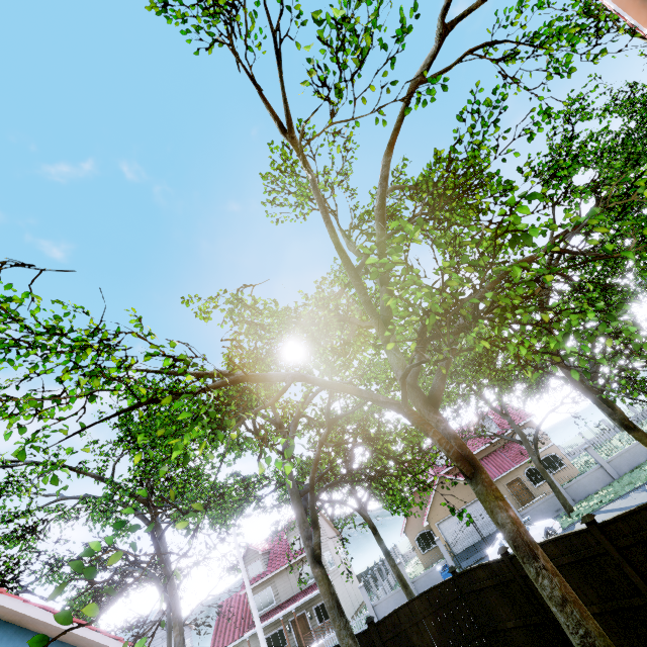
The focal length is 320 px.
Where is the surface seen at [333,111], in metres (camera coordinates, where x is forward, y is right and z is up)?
(5.88, 0.17, 3.85)

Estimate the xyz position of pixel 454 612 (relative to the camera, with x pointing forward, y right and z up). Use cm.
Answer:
(1057, 428, -943)

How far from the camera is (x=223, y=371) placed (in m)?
6.17

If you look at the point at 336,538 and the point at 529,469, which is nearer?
the point at 529,469

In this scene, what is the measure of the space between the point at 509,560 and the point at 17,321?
42.2 ft

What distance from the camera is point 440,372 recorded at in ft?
24.3

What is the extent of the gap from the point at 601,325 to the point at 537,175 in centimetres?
506

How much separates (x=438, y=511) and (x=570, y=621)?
90.0ft

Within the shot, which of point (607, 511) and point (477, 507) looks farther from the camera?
point (477, 507)

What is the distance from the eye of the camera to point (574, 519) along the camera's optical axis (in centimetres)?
1986

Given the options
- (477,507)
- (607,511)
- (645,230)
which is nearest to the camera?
(645,230)

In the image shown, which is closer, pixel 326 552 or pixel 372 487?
pixel 372 487

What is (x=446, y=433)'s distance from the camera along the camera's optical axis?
22.5 feet

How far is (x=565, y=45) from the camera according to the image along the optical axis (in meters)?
7.62

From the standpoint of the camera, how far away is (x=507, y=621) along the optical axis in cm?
956

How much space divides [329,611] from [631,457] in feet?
83.8

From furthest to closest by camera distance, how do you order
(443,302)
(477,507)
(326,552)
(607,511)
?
(326,552) → (477,507) → (607,511) → (443,302)

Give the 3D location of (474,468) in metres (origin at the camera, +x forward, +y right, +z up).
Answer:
(6.43, 3.00, -2.88)

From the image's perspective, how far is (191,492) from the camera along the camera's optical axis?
1923 centimetres

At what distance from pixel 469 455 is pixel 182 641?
97.7ft

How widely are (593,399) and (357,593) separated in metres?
31.4

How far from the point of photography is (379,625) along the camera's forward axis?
10953 millimetres

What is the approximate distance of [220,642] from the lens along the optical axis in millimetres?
29578
